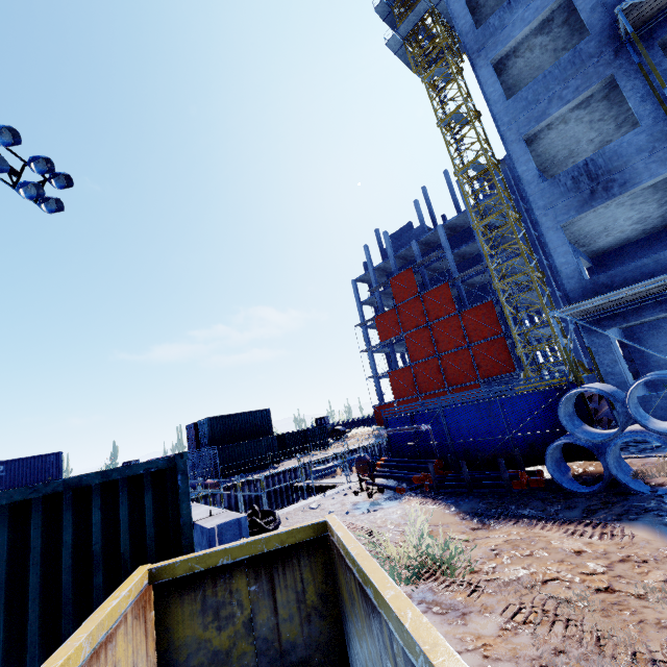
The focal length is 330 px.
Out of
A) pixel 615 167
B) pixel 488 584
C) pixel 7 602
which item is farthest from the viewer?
pixel 615 167

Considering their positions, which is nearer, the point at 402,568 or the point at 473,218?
the point at 402,568

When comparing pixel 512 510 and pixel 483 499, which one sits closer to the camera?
pixel 512 510

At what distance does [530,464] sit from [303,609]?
877 cm

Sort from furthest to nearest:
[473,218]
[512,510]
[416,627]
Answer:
[473,218], [512,510], [416,627]

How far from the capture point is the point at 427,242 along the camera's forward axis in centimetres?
4569

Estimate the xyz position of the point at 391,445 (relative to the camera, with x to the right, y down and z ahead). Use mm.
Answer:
(2560, 4958, 14758)

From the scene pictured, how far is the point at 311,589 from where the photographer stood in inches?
129

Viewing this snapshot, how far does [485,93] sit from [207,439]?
96.2 ft

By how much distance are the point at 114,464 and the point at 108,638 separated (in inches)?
3685

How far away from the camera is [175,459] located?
14.0ft

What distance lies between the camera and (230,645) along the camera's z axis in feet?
9.96

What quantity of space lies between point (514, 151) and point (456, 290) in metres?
28.2

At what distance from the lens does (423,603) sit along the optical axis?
15.8 feet

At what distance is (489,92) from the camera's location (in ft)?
46.0

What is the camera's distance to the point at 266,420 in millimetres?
31719

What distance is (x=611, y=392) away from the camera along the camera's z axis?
7.35 metres

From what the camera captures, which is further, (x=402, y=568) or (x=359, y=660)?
(x=402, y=568)

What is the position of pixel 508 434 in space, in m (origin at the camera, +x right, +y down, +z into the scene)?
(5.23, 3.01, 9.99)

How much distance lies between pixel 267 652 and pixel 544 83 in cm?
1768

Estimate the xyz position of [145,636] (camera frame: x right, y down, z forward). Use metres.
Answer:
(-1.56, 2.51, 2.76)

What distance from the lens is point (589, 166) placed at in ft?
37.5

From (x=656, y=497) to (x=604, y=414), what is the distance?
6.98m
